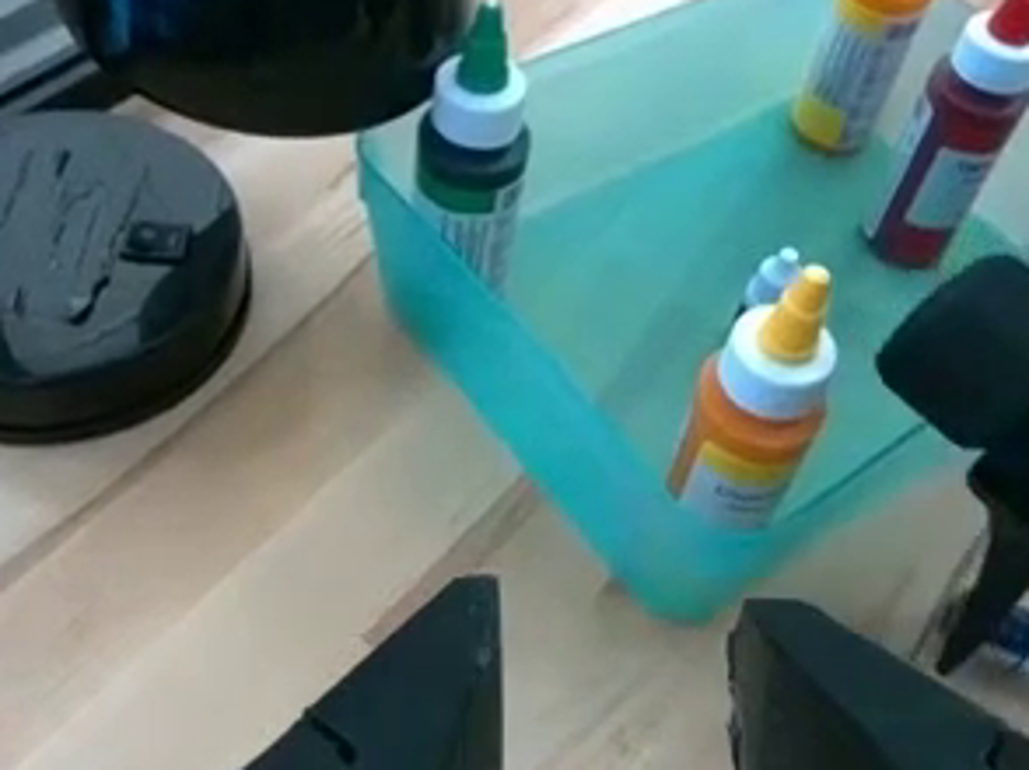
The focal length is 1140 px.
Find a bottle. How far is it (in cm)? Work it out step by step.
Pixel: (974, 103)
Edges: (926, 90), (1008, 136)
Size in the image = sqrt((1008 - 926)^2 + (136 - 90)^2) = 94 px
Physical size: about 3.2 cm
Depth = focal length * physical size / size in the image = 1140 * 3.2 / 94 = 38.8 cm
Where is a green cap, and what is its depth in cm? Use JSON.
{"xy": [484, 68], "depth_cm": 32.4}
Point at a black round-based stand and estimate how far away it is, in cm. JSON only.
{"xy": [47, 313], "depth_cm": 34.9}
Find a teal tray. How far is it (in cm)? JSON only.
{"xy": [677, 183], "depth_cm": 45.4}
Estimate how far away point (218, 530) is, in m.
0.344
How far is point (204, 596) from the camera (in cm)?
33.1
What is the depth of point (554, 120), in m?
0.411
